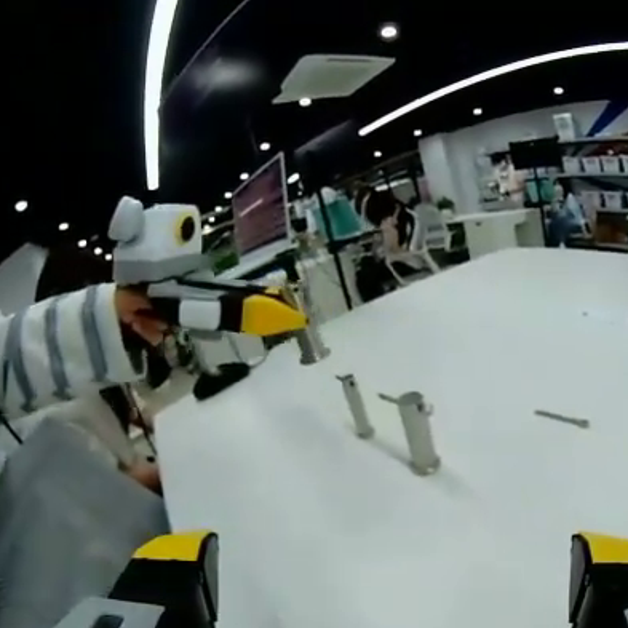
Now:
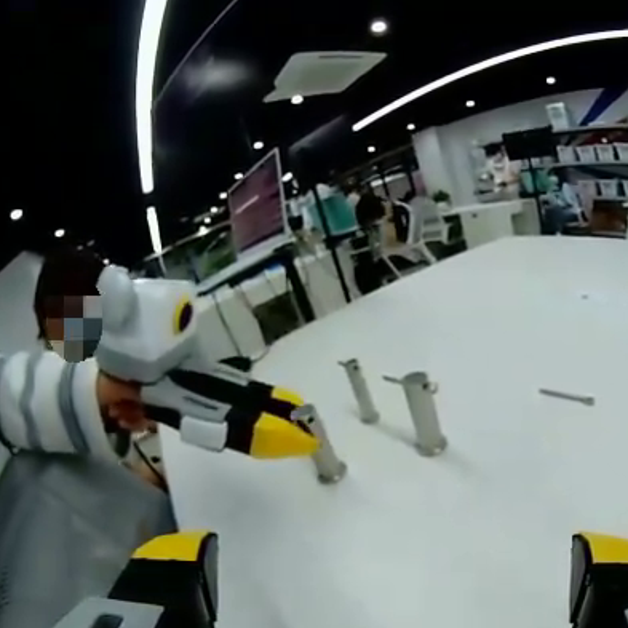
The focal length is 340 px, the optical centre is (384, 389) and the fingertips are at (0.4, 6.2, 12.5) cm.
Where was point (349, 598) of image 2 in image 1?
[342, 608]
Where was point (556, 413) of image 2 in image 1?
[552, 434]
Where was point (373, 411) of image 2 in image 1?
[368, 426]
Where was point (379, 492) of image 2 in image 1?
[374, 507]
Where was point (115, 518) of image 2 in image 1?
[111, 522]
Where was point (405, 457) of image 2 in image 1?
[398, 474]
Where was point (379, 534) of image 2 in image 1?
[372, 549]
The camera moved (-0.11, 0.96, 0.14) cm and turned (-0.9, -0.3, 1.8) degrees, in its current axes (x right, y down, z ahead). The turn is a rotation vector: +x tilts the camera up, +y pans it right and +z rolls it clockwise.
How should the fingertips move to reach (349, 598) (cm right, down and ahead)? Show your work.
In image 1: (342, 608)
Lens distortion: too large to triangulate
Estimated depth ≈ 17.1 cm
Right of the camera ≈ -2.1 cm
Down from the camera ≈ 12.3 cm
Offset = (right, down, depth) - fingertips = (-2.1, 12.3, 17.1) - (0.4, 6.2, 12.5) = (-2.5, 6.1, 4.6) cm
If I closed now, would that point be between the fingertips? no
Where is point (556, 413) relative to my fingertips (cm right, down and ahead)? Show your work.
In image 1: (552, 434)
Lens distortion: too large to triangulate
Estimated depth ≈ 25.7 cm
Right of the camera ≈ 14.4 cm
Down from the camera ≈ 2.0 cm
Offset = (right, down, depth) - fingertips = (14.4, 2.0, 25.7) - (0.4, 6.2, 12.5) = (14.0, -4.2, 13.2) cm
If I closed now, would that point be between the fingertips? no
